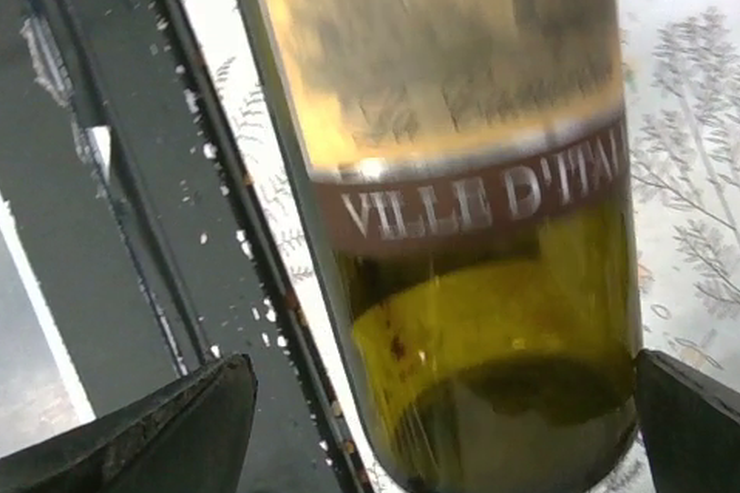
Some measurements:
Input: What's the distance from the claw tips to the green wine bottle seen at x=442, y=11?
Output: 7.5 cm
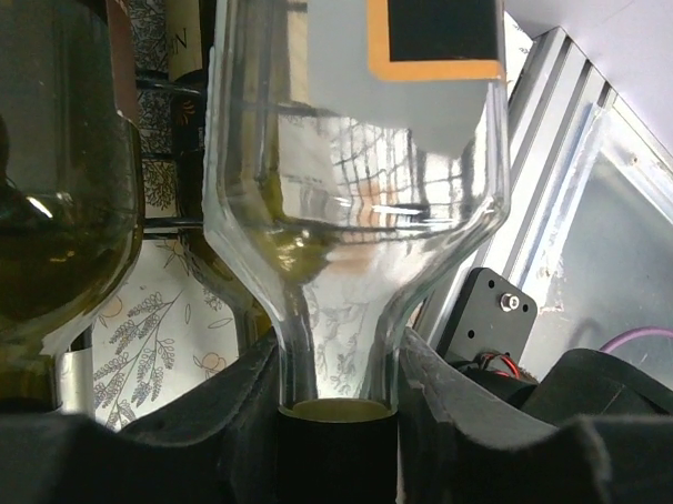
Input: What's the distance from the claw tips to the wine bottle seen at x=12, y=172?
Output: 9.4 cm
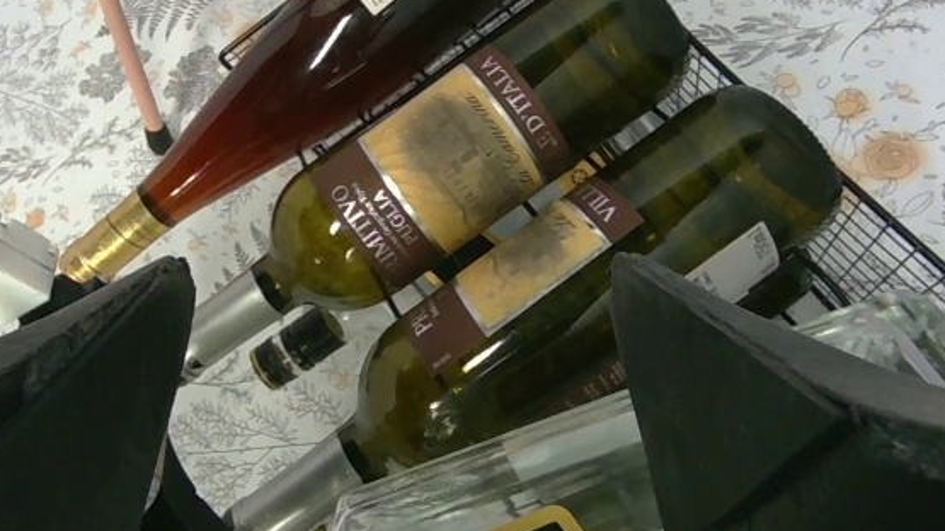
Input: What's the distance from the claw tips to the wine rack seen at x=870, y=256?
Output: 36.8 cm
